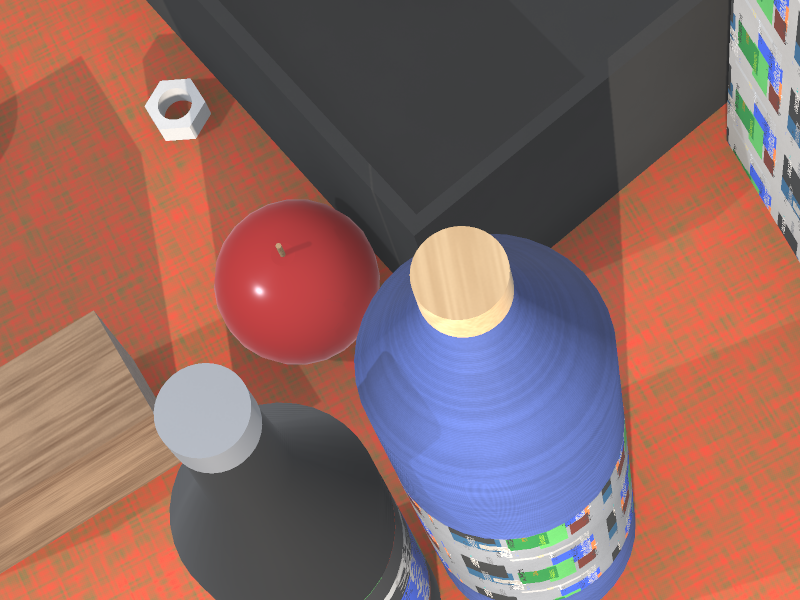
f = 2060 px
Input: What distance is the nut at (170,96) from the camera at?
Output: roughly 99.1 centimeters
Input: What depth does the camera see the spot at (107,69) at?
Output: roughly 100.9 centimeters
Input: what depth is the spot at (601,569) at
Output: roughly 84.2 centimeters
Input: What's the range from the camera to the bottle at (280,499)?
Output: roughly 67.4 centimeters
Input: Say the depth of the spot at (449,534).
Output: roughly 76.0 centimeters
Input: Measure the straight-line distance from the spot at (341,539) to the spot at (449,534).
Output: roughly 6.9 centimeters
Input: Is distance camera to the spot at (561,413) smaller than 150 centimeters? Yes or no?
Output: yes
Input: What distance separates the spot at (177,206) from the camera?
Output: roughly 97.8 centimeters
